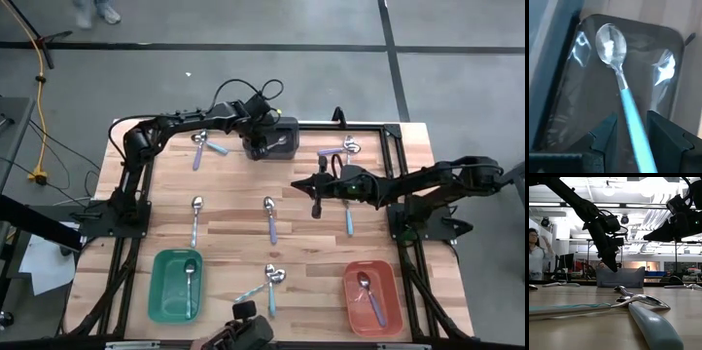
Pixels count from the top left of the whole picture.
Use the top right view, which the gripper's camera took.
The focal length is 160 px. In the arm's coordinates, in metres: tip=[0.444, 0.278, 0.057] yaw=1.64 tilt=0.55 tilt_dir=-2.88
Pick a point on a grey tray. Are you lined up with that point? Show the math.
Grey tray: at (566, 107)
Going straight down, the gripper lands at: (634, 118)
Error right in the image ~ -0.072 m
Error up in the image ~ 0.013 m
Image right, in the arm's axes = (cos(yaw), sin(yaw)) = (cos(1.64), sin(1.64)) = (-0.069, 0.998)
Image up, in the arm's axes = (-sin(yaw), cos(yaw)) = (-0.998, -0.069)
Move = error right * image right + error up * image up = -0.072 * (-0.069, 0.998) + 0.013 * (-0.998, -0.069) = (-0.008, -0.073) m
Goal = tip + move = (0.444, 0.278) + (-0.008, -0.073) = (0.436, 0.205) m
Distance to move = sqrt((-0.008)**2 + (-0.073)**2) = 0.073 m
Lined up (within 0.02 m)? 0.073 >= 0.02, so no
